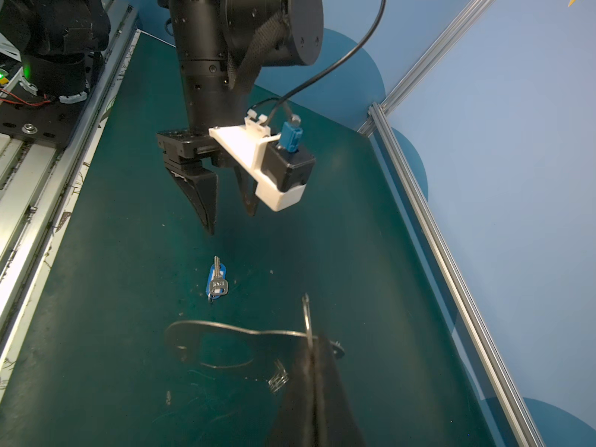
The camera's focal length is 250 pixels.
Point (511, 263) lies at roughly 51.2 cm from the camera.
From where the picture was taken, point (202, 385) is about 30.1 cm away.
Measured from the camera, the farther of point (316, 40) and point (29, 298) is point (29, 298).
